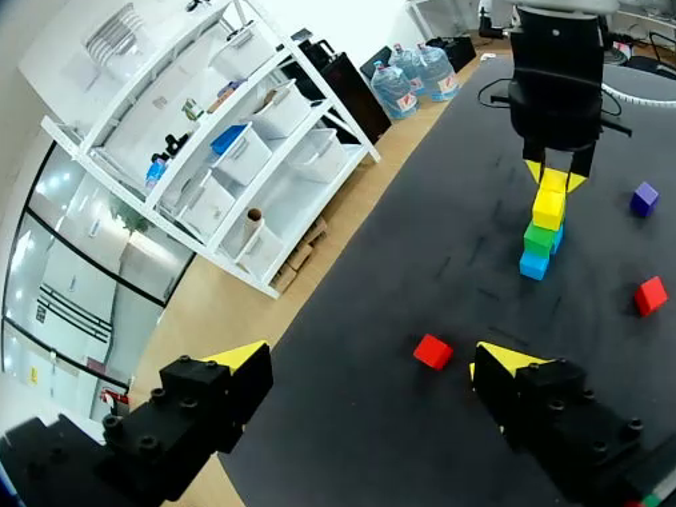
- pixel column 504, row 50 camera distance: 55.3in
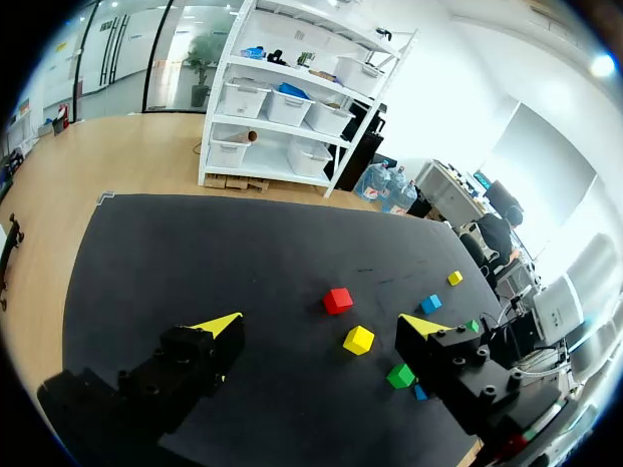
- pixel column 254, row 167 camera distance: 57.1in
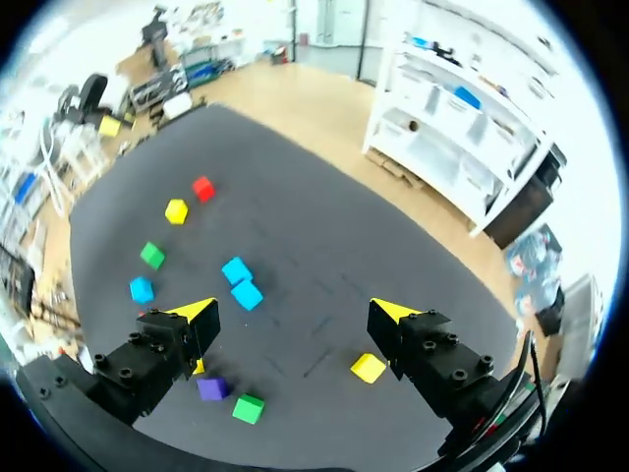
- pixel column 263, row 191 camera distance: 15.6in
